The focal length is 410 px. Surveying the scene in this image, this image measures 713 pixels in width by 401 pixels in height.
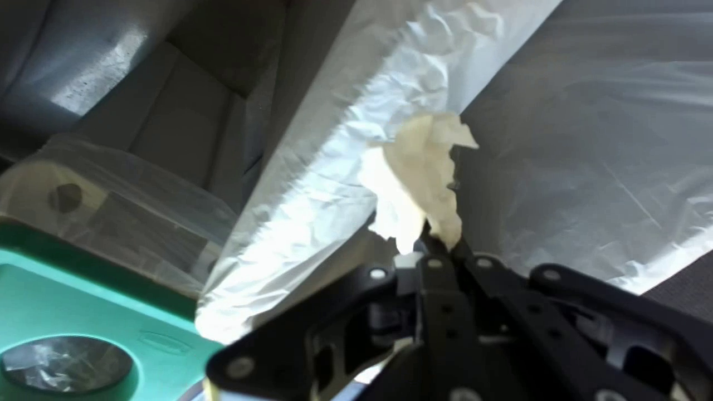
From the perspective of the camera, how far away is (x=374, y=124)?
0.652ft

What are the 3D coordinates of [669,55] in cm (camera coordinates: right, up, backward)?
(26.7, 12.7, -35.4)

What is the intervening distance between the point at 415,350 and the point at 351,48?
0.147 m

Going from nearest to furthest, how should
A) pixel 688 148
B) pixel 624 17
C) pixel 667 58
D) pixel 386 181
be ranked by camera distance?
pixel 386 181 < pixel 688 148 < pixel 667 58 < pixel 624 17

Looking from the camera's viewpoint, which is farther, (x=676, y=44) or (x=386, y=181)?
(x=676, y=44)

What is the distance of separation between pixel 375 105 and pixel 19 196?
36.0 centimetres

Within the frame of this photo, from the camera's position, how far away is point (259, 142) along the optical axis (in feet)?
3.150

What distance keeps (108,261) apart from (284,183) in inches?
11.00

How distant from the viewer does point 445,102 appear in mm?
201

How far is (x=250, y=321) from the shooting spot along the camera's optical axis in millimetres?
278

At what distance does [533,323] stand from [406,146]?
0.091m

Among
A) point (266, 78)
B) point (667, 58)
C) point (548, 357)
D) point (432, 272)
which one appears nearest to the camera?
point (548, 357)

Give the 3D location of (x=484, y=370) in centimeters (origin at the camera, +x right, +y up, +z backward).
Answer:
(2.3, -3.1, -7.6)

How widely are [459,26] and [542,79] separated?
0.978 feet

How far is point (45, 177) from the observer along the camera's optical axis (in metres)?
0.390

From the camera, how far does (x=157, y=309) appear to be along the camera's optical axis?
40.8 centimetres

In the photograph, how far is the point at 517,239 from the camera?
1.281 feet

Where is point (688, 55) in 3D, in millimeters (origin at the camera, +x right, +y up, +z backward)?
(276, 124, -345)

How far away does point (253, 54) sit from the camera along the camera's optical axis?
940mm

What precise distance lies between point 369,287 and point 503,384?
0.140 feet

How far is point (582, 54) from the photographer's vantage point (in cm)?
42.7

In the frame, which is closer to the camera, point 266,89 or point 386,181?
point 386,181

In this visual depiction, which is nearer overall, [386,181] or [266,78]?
[386,181]
